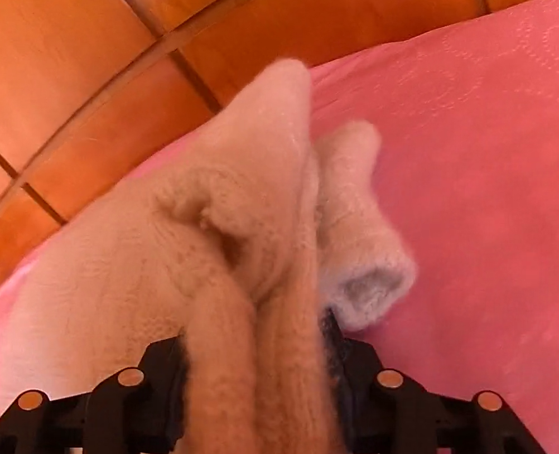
How much farther off is the surface at (418,159) than the cream knitted garment at (202,257)? Answer in centimetres.
Answer: about 6.9 cm
Compute the norm of the vector from the pink bedspread at (536,192) to the cream knitted garment at (202,257). Answer in centimetres.
Answer: about 13.0 cm
What's the distance to the pink bedspread at (536,192) from the camera position? Answer in centimetres.
Answer: about 11.0 cm
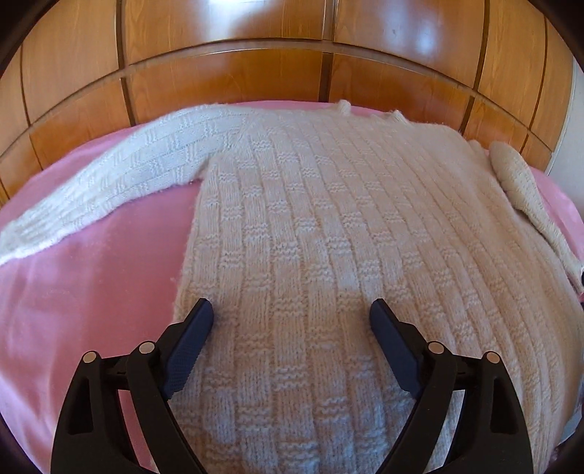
Compute the norm of the vector from the sweater at (329,226) to the surface at (408,286). Answer in centimetres.
Answer: about 6.3 cm
What's the distance to the sweater at (329,226) from the camera position? Answer in centimetres.
Answer: about 14.4 cm
